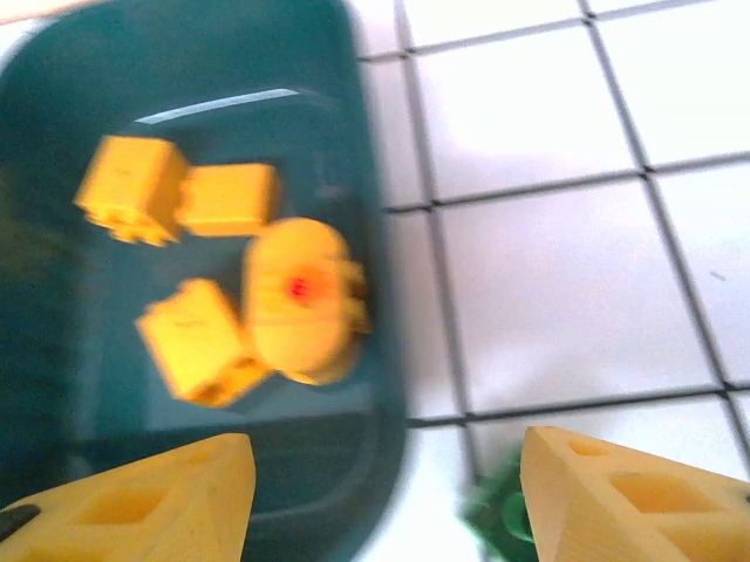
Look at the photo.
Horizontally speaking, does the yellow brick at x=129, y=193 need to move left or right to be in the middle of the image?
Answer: right
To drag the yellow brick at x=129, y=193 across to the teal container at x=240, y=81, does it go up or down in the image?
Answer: up
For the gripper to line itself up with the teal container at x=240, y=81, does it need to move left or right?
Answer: left
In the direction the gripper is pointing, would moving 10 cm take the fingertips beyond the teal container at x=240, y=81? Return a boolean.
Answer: False
